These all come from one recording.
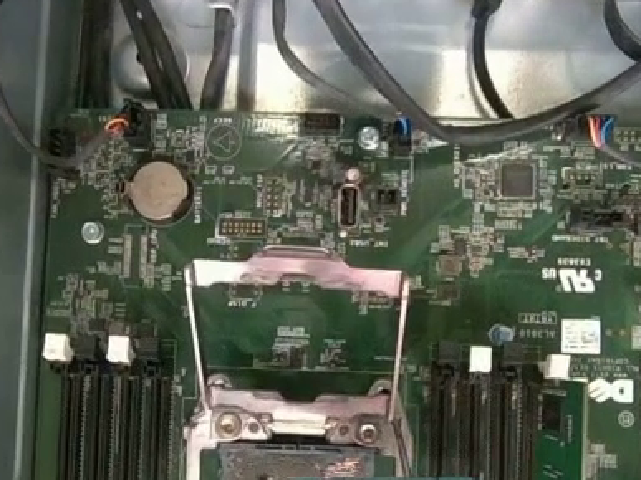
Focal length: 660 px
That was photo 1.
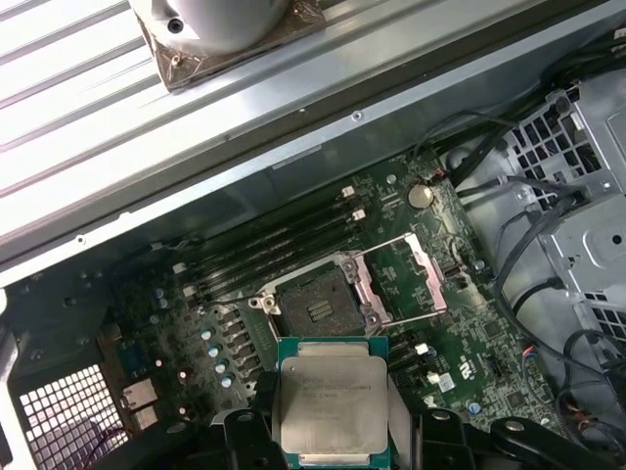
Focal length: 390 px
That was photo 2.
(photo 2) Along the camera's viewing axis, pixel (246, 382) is 31.4cm out.
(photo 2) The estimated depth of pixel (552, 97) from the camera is 26.6cm.
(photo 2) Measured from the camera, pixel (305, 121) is 17.6cm away.
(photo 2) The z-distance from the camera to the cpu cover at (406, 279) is 31.8cm.
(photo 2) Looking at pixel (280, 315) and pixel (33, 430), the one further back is pixel (280, 315).
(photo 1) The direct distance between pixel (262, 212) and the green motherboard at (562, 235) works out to 10.3cm.
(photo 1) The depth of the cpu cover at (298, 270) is 22.4cm.
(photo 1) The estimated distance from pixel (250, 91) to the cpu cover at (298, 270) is 7.3cm.
